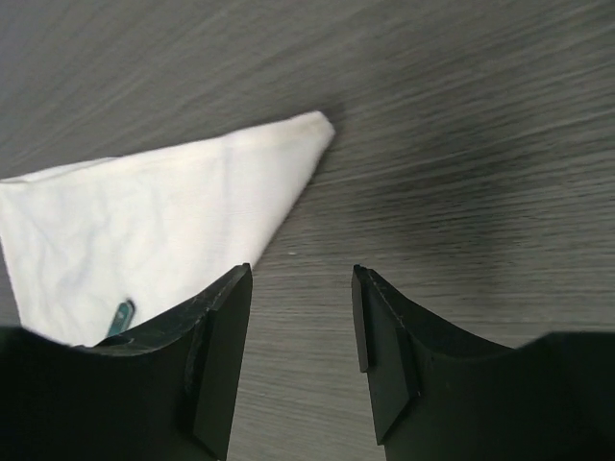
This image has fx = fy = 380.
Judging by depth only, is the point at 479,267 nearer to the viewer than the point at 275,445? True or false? true
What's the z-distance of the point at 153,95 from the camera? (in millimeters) about 237mm
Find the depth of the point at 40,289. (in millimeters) about 407mm
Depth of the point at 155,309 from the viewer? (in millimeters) about 283mm
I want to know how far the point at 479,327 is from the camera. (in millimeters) about 150mm
